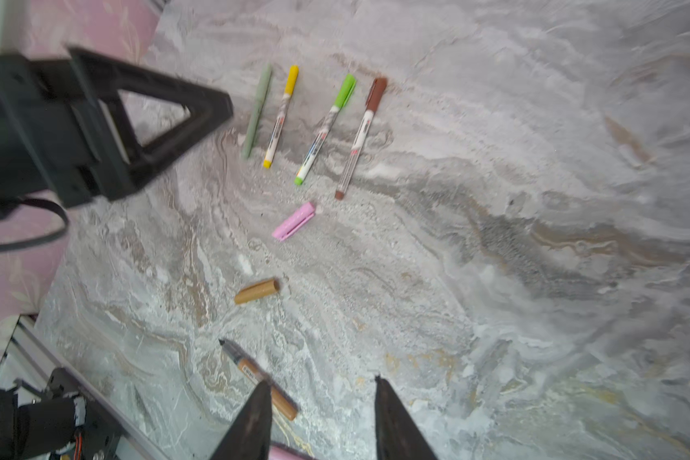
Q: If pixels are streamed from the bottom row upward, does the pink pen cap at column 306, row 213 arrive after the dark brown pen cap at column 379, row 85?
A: No.
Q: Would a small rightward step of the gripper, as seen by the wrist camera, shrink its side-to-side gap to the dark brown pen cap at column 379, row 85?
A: Yes.
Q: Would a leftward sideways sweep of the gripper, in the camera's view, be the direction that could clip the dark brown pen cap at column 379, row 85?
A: No.
